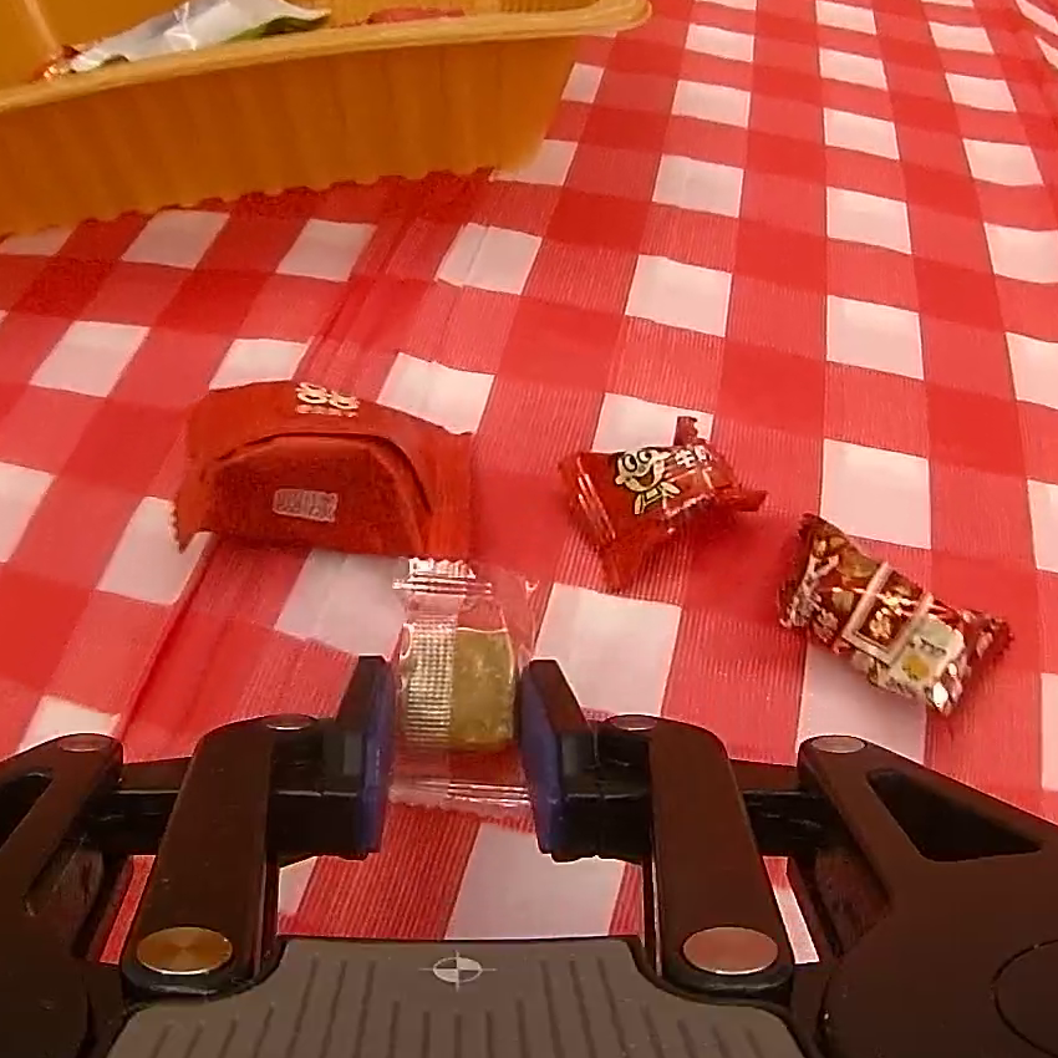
Say right or left: which way should the red packet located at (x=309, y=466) move to be centred horizontally in this photo?
Answer: right
Quick one: the red packet wider than 2.3 centimetres? Write 1 for yes and 0 for no.
Answer: 1
